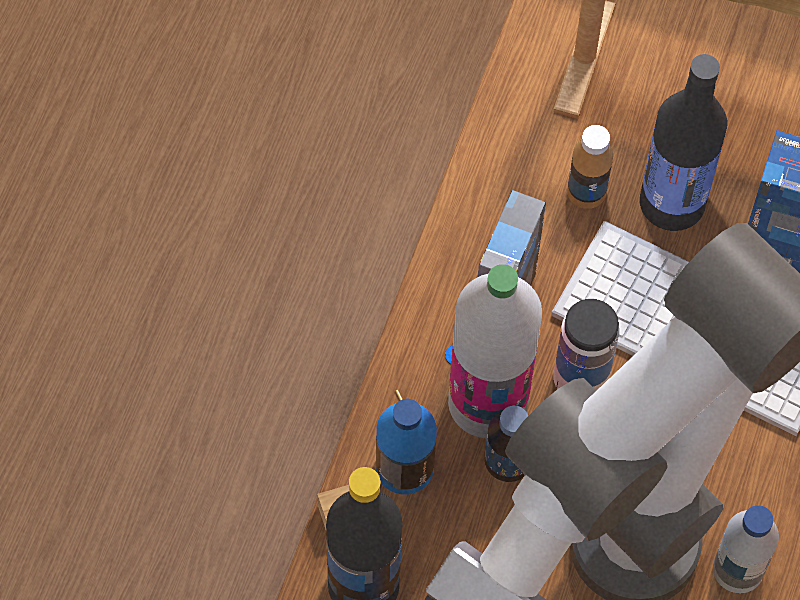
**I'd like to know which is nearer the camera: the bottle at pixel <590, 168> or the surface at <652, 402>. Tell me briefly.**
The surface at <652, 402> is closer to the camera.

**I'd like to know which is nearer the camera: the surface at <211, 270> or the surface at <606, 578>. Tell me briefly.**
The surface at <606, 578> is closer to the camera.

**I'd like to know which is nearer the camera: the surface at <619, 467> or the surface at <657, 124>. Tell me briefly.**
The surface at <619, 467> is closer to the camera.

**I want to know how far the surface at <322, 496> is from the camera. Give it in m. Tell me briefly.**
Close to 2.71m.

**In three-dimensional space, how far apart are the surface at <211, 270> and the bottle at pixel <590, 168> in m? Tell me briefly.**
Estimated: 1.03m.

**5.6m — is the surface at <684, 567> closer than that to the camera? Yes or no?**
Yes

